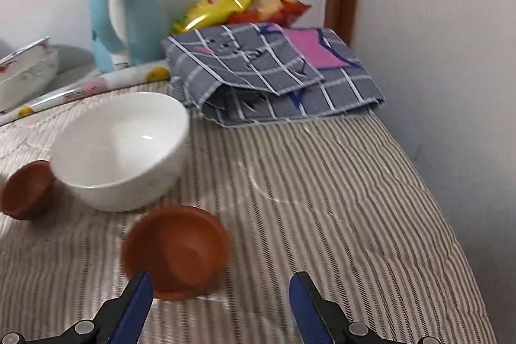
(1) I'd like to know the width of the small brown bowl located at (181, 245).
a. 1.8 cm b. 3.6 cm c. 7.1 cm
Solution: c.
